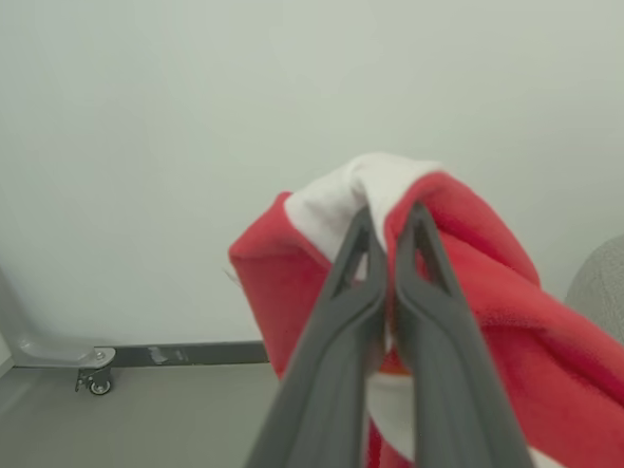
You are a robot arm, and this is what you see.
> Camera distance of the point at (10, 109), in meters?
0.800
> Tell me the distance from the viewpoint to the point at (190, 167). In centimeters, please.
76.8
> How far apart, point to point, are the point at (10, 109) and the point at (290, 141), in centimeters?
42.9
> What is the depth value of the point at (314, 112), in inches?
26.5
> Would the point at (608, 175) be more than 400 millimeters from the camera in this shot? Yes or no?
Yes
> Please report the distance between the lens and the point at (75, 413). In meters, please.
0.938
